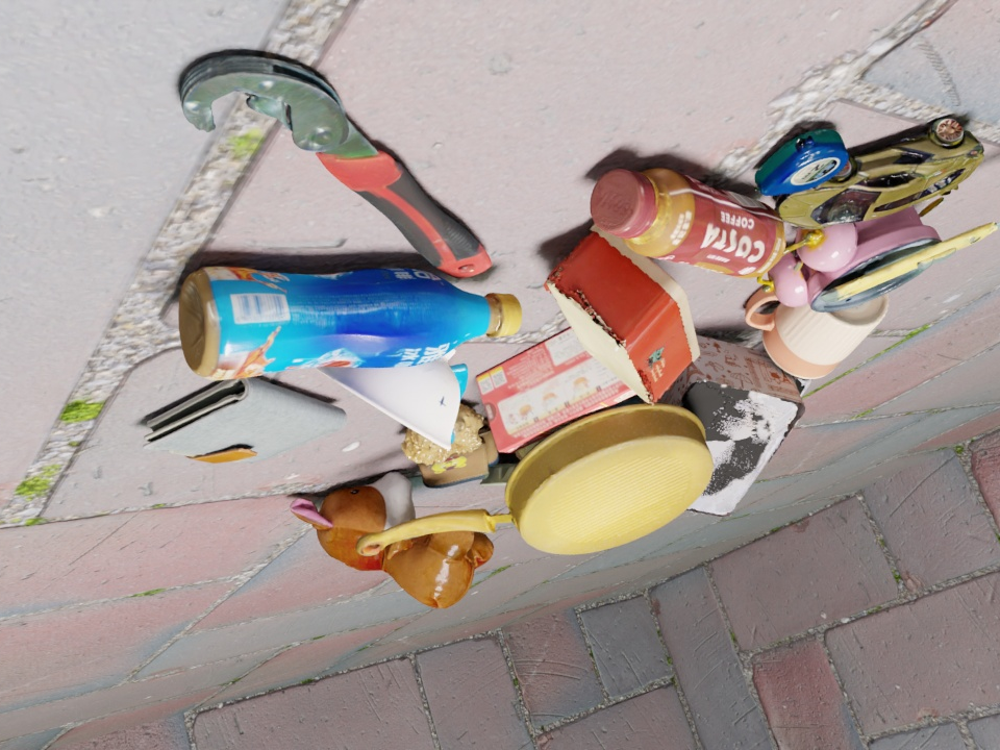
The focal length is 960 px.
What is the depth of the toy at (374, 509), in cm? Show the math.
Edges: (299, 497), (455, 604)
Physical size ≈ 20.4 cm
Size in pixels = √((455 - 299)² + (604 - 497)²) = 189 px
Distance from the camera = focal length · physical size / size in pixels = 960 · 20.4 / 189 = 103.6 cm
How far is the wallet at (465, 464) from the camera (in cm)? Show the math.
Edges: (424, 485), (495, 443)
Physical size ≈ 8.9 cm
Size in pixels = √((495 - 424)² + (485 - 443)²) = 82 px
Distance from the camera = focal length · physical size / size in pixels = 960 · 8.9 / 82 = 104.2 cm
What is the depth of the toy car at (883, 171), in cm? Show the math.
Edges: (757, 187), (984, 153)
Physical size ≈ 17.1 cm
Size in pixels = √((984 - 757)² + (187 - 153)²) = 230 px
Distance from the camera = focal length · physical size / size in pixels = 960 · 17.1 / 230 = 71.4 cm
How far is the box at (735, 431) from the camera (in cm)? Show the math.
Edges: (787, 374), (692, 510)
Physical size ≈ 17.7 cm
Size in pixels = √((787 - 692)² + (510 - 374)²) = 166 px
Distance from the camera = focal length · physical size / size in pixels = 960 · 17.7 / 166 = 102.4 cm
